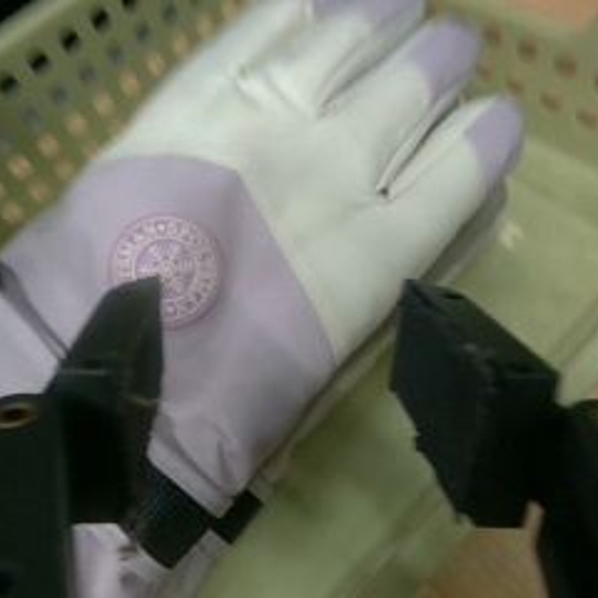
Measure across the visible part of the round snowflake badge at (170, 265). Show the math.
Physical size ≈ 2.9 cm
Endpoints: (125, 229), (210, 298)
Apparent size = √((210 − 125)² + (298 − 229)²) = 109 px
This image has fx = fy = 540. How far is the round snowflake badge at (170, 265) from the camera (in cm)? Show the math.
Distance = focal length × physical size ÷ apparent size = 540 × 2.9 ÷ 109 = 14.4 cm
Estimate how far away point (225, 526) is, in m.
0.151
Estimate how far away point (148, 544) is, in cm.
12.2
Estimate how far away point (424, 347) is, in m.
0.089
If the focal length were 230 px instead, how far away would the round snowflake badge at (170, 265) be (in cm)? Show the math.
Distance = focal length × physical size ÷ apparent size = 230 × 2.9 ÷ 109 = 6.1 cm
